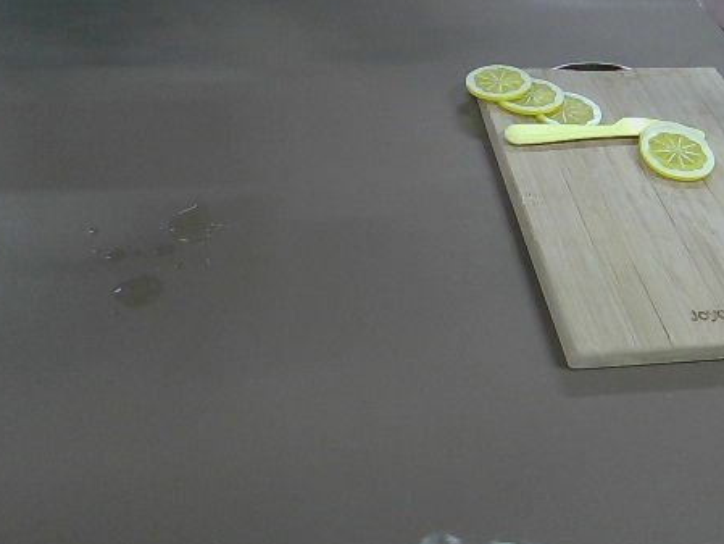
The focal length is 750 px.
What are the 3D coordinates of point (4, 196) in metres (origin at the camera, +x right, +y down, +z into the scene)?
(-0.257, -0.055, 0.557)

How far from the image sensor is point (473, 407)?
43.7 cm

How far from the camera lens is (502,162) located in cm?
58.4

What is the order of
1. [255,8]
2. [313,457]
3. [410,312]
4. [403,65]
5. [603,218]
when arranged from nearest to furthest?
1. [313,457]
2. [410,312]
3. [603,218]
4. [403,65]
5. [255,8]

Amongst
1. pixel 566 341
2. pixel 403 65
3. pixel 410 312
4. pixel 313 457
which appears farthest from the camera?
pixel 403 65

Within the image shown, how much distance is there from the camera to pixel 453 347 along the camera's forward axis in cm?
46.7

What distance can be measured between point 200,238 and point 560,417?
0.272 m

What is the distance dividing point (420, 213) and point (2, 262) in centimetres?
28.5

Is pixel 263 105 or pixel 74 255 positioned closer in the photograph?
pixel 74 255

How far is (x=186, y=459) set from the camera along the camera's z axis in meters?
0.412

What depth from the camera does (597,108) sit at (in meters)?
0.622

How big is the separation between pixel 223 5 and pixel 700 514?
0.641 m

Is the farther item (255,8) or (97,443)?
(255,8)

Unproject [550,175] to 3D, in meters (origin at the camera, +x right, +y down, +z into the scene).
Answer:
(0.145, -0.075, 0.565)

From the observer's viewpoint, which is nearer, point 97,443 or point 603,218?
point 97,443

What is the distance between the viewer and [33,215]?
21.37 inches

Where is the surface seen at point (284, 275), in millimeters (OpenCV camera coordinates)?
(-52, 2, 508)

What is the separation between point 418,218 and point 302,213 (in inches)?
3.37

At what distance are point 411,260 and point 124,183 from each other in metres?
0.225

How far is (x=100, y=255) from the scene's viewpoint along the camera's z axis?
0.518m

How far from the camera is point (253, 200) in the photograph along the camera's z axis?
1.838 feet

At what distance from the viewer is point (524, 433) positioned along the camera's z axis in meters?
0.425

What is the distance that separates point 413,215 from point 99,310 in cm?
22.5
